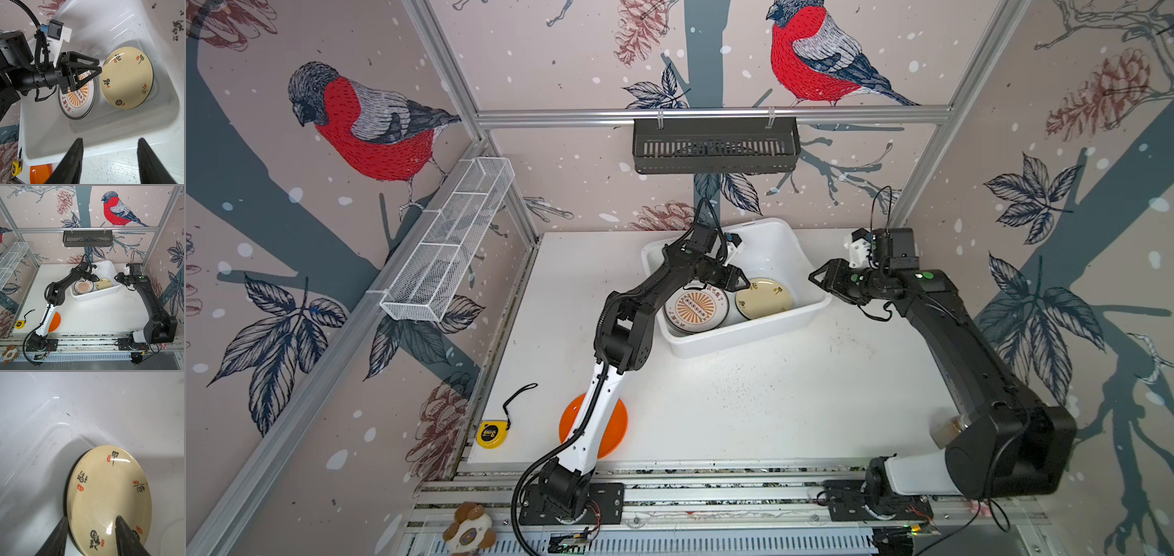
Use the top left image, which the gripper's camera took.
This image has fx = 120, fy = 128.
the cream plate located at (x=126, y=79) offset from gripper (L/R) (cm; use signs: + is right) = +5
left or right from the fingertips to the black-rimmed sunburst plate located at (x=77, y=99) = left
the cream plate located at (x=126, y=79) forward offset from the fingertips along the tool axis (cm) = 22
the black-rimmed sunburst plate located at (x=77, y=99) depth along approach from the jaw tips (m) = 0.27
